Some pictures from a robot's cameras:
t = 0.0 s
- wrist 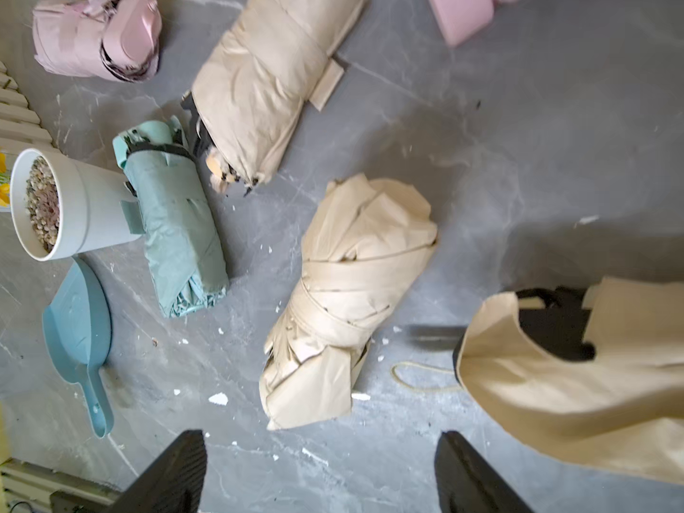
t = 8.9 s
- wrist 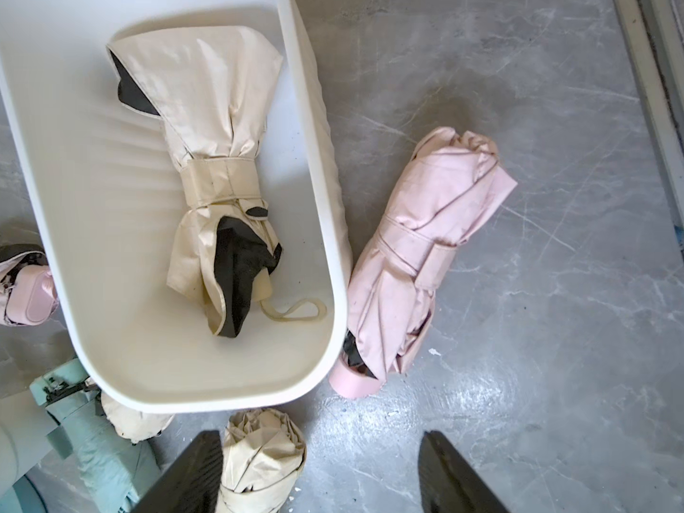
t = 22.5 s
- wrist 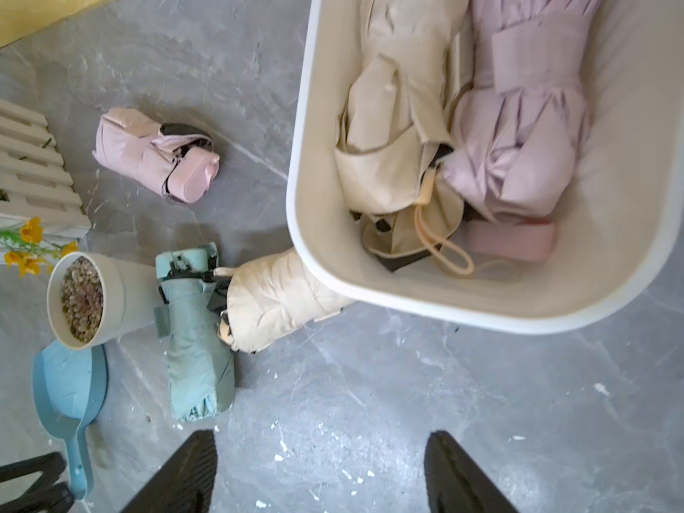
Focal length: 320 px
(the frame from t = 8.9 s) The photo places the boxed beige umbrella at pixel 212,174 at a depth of 0.226 m.
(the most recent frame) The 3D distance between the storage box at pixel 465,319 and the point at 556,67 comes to 0.149 m.
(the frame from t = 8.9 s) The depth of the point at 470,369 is 0.282 m.
